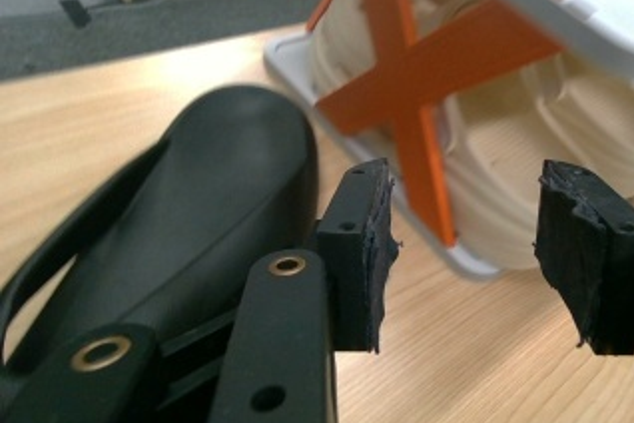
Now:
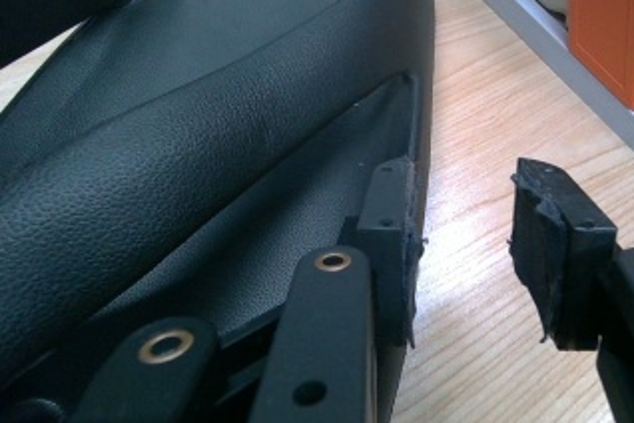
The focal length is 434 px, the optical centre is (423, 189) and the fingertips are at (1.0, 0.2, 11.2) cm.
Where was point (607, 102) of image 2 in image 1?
[433, 242]
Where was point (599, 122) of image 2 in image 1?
[430, 254]
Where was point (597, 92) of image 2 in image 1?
[427, 234]
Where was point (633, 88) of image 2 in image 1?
[444, 233]
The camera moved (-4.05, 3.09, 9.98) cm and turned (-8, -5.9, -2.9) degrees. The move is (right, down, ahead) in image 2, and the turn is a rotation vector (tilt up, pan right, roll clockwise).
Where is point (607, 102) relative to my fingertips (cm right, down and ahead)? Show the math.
Same point in image 1: (433, 242)
Lens distortion: small
With the camera's turn undone = (433, 242) rotated by (8, 5.9, 2.9) degrees = (477, 183)
Shift in x = 477 - 607 = -130 px
Pixels from centre = 477 - 423 = 54 px
Depth = (focal length * move right - pixels from centre * move ahead) / shift = (434 * (-4.05) - 54 * 9.98) / (-130) = (-1757.7 - 538.92) / (-130) = -2296.62 / (-130) = 17.7 cm
Right of the camera = (x - centre x) * depth / focal length = (607 - 423) * 17.7 / 434 = 7.5 cm
Down from the camera = (y - centre y) * depth / focal length = (102 - 189) * 17.7 / 434 = -3.5 cm
From the fingertips = (right, down, depth) - fingertips = (7.5, -3.5, 17.7) - (1.0, 0.2, 11.2) = (6.5, -3.7, 6.5) cm
Between the fingers? no
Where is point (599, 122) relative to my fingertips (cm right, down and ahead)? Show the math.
Same point in image 1: (430, 254)
Lens distortion: small
With the camera's turn undone = (430, 254) rotated by (8, 5.9, 2.9) degrees = (473, 195)
Shift in x = 473 - 599 = -126 px
Pixels from centre = 473 - 423 = 50 px
Depth = (focal length * move right - pixels from centre * move ahead) / shift = (434 * (-4.05) - 50 * 9.98) / (-126) = (-1757.7 - 499) / (-126) = -2256.7 / (-126) = 17.9 cm
Right of the camera = (x - centre x) * depth / focal length = (599 - 423) * 17.9 / 434 = 7.3 cm
Down from the camera = (y - centre y) * depth / focal length = (122 - 189) * 17.9 / 434 = -2.8 cm
From the fingertips = (right, down, depth) - fingertips = (7.3, -2.8, 17.9) - (1.0, 0.2, 11.2) = (6.3, -3.0, 6.7) cm
Between the fingers? no
